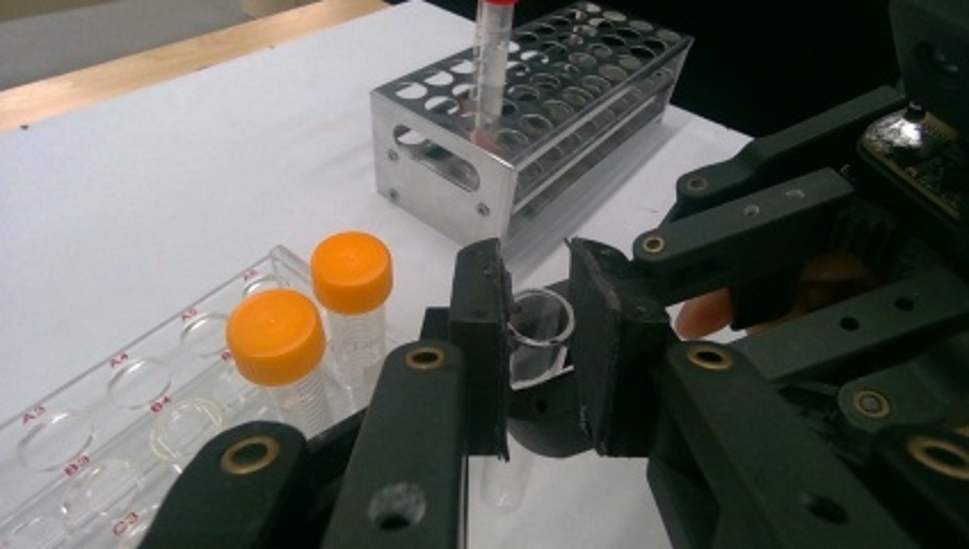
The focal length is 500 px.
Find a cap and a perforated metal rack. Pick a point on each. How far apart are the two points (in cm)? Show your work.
Cap: pixel (273, 330), depth ≈ 11.2 cm
Perforated metal rack: pixel (593, 60), depth ≈ 33.6 cm
Difference across the image ≈ 19.9 cm
Depth difference = 33.6 - 11.2 = 22.4 cm
Total distance = √(difference across the image² + depth difference²) = √(19.9² + 22.4²) = 30.0 cm
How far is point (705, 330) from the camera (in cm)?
15.1
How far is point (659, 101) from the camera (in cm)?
40.2
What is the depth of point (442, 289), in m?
0.285
